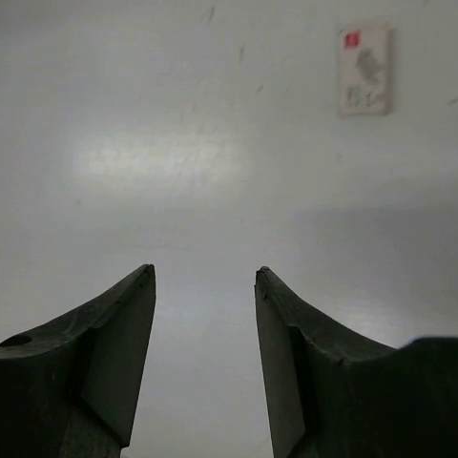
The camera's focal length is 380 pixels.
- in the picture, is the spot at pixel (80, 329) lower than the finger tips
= yes
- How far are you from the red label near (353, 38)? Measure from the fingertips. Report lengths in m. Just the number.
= 0.197
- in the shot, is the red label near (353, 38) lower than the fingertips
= no
